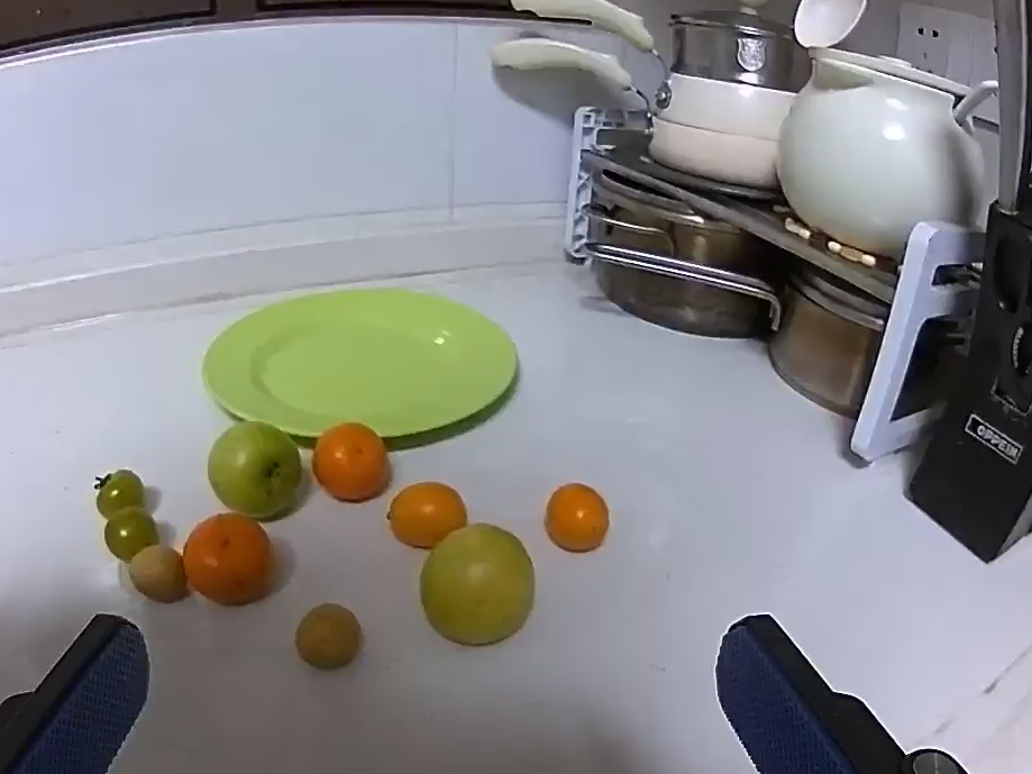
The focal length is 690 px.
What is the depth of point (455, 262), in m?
0.679
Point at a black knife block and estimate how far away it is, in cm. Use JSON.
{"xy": [1031, 392], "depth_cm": 28.1}
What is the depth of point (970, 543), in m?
0.326
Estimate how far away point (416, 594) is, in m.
0.317
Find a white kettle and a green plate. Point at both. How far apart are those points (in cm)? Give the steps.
White kettle: pixel (882, 154), depth ≈ 33.8 cm
Green plate: pixel (401, 362), depth ≈ 50.4 cm
Difference across the image ≈ 32.2 cm
Depth difference = 50.4 − 33.8 = 16.6 cm
Total distance = √(difference across the image² + depth difference²) = √(32.2² + 16.6²) = 36.2 cm
